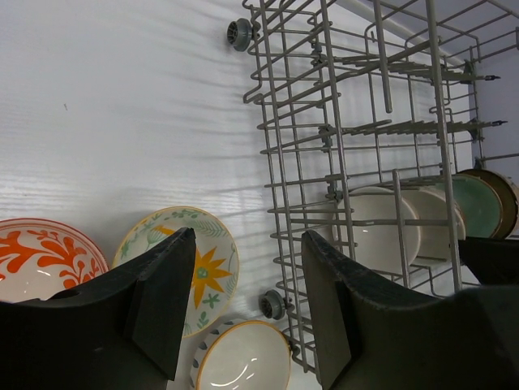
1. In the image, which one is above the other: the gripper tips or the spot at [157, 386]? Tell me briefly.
In the image, the gripper tips are above the spot at [157, 386].
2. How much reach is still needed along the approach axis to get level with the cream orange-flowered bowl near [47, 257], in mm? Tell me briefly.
Roughly 48 mm ahead of the tips.
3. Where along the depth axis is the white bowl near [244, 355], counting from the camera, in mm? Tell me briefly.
About 352 mm.
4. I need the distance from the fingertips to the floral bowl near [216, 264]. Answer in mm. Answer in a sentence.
That's about 196 mm.
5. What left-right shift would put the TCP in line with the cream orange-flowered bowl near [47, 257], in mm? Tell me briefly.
Probably 175 mm to the left.
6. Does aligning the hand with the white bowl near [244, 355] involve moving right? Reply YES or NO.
NO
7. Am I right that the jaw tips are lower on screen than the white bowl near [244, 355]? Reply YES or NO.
NO.
